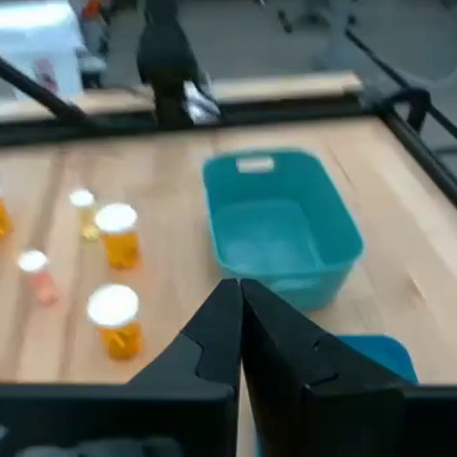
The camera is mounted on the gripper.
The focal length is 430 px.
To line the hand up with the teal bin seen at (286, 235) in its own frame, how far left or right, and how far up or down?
Right: 101 millimeters; down: 146 millimeters.
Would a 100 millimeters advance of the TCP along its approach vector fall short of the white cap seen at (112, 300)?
Yes.
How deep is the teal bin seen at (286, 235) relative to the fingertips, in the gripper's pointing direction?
Approx. 395 millimeters.
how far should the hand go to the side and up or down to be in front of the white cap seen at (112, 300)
Left: 86 millimeters; down: 146 millimeters.
